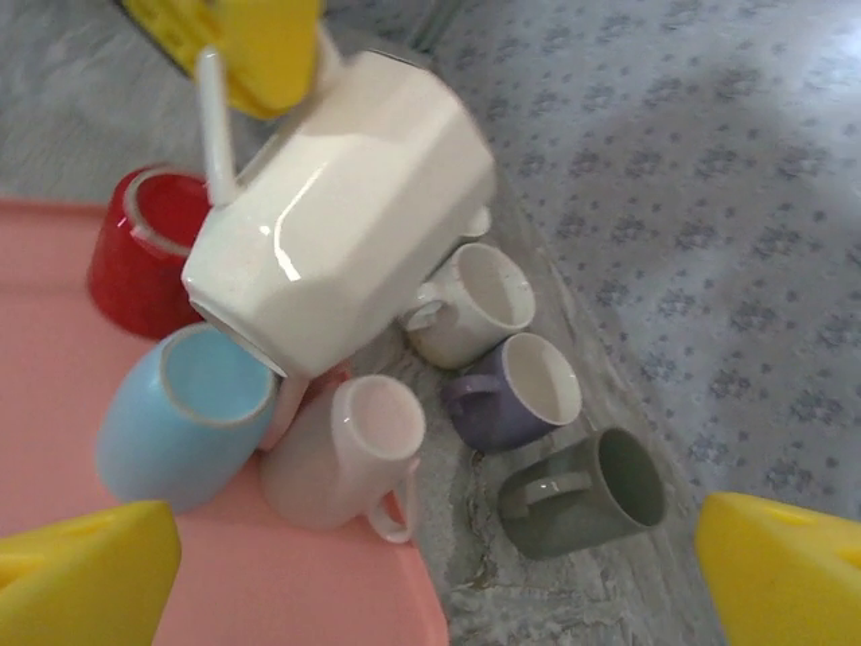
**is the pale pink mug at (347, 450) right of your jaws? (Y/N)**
N

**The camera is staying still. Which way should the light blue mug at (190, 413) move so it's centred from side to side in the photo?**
Right

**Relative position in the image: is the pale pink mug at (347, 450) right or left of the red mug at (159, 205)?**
Right

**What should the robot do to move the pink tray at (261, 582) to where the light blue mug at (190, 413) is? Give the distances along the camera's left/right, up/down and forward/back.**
8 mm left / 114 mm up / 75 mm back

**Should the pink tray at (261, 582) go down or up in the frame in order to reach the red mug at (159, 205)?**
Up

